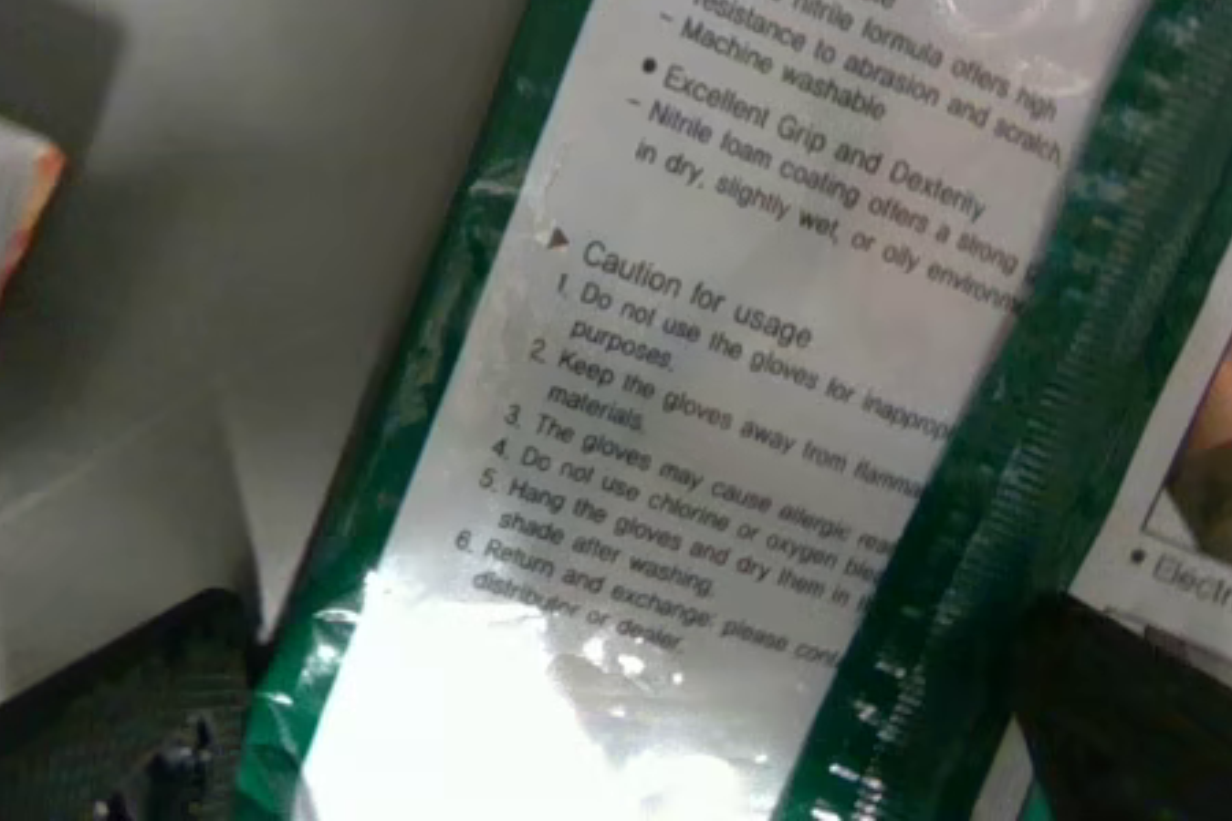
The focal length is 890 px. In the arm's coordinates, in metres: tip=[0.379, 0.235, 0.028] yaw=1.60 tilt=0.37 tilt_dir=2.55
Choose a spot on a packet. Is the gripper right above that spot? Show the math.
Packet: at (833, 12)
Spot straight below the gripper: (617, 641)
Error right in the picture ≈ 0.022 m
Error up in the picture ≈ 0.066 m
Picture right, in the arm's axes = (cos(yaw), sin(yaw)) = (cos(1.60), sin(1.60)) = (-0.029, 1.000)
Picture up, in the arm's axes = (-sin(yaw), cos(yaw)) = (-1.000, -0.029)
Move = error right * picture right + error up * picture up = 0.022 * (-0.029, 1.000) + 0.066 * (-1.000, -0.029) = (-0.067, 0.020) m
New position = tip + move = (0.379, 0.235) + (-0.067, 0.020) = (0.312, 0.255) m
Distance to move = sqrt((-0.067)^2 + 0.020^2) = 0.070 m
Lined up (within 0.02 m)? 0.070 >= 0.02, so no
